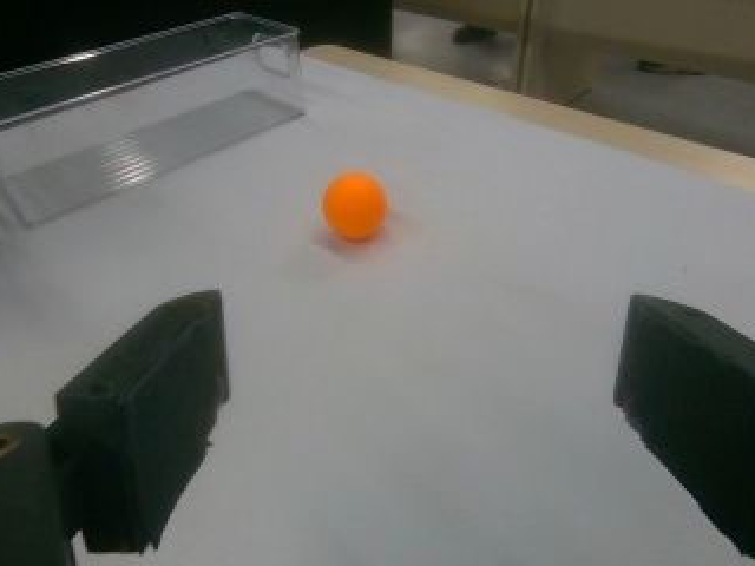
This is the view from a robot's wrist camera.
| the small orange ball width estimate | 4.0 cm |
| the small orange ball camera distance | 30.6 cm |
